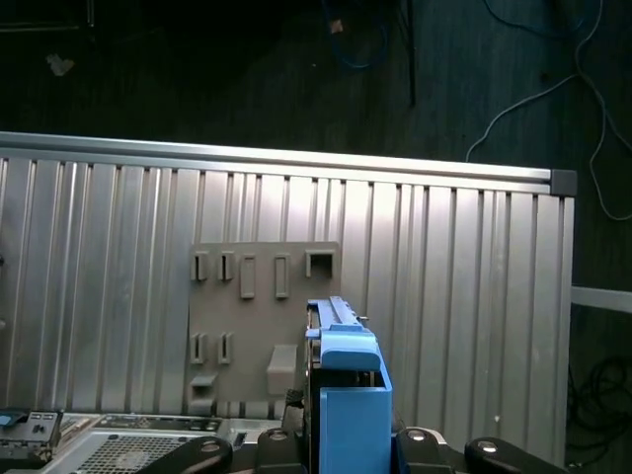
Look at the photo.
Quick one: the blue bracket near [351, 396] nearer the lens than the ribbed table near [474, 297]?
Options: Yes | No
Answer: Yes
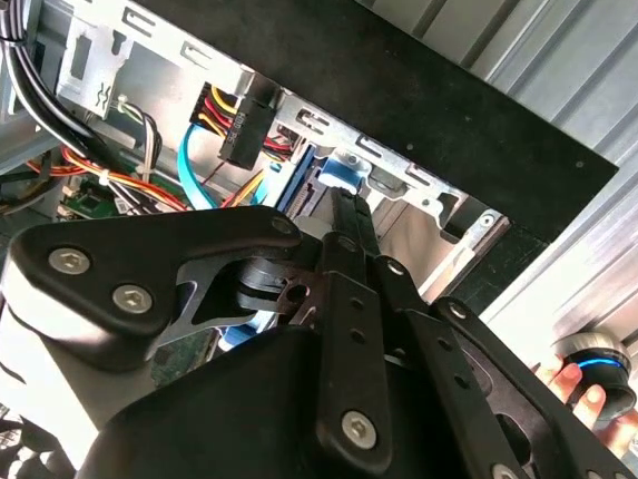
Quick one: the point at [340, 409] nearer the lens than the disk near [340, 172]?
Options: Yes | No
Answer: Yes
